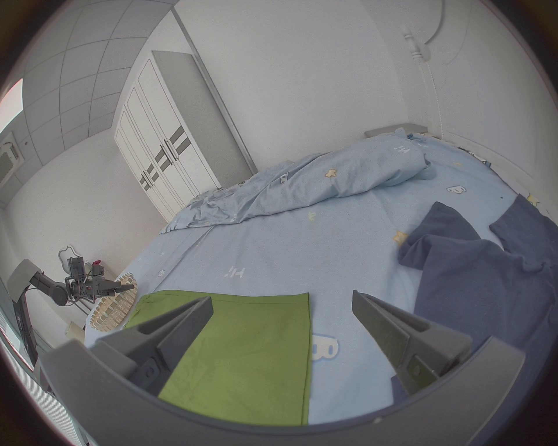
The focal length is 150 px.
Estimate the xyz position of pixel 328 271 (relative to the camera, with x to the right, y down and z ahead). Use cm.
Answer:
(8.0, 7.6, 22.9)

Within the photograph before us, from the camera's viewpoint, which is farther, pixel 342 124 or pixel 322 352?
pixel 342 124

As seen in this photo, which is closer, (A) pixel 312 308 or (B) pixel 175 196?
(A) pixel 312 308

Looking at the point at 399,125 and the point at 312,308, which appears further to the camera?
the point at 399,125

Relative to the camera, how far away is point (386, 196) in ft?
1.012

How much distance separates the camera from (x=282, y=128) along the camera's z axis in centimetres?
124.4

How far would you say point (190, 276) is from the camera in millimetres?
378

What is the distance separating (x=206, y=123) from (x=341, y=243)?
1.493 meters

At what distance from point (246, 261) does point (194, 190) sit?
1379 millimetres

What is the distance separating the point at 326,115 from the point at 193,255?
1.351 meters

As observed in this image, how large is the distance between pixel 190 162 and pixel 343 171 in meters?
1.321

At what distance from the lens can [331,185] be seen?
384 millimetres

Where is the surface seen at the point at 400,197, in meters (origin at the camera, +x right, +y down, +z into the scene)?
(0.277, -0.058, 0.281)

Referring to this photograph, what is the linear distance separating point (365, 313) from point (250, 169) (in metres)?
1.701

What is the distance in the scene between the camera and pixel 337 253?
251mm

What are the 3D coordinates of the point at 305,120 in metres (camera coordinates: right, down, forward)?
(0.232, -0.889, 1.137)

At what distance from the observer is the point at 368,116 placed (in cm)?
93.5

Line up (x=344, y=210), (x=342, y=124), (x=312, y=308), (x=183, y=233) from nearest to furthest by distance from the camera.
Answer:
(x=312, y=308) → (x=344, y=210) → (x=183, y=233) → (x=342, y=124)

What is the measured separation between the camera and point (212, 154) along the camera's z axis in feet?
3.897

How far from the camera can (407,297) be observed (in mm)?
139

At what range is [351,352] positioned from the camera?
125 millimetres

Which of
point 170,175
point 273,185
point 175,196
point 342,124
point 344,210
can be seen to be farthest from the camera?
point 175,196

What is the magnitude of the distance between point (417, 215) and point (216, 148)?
1461mm
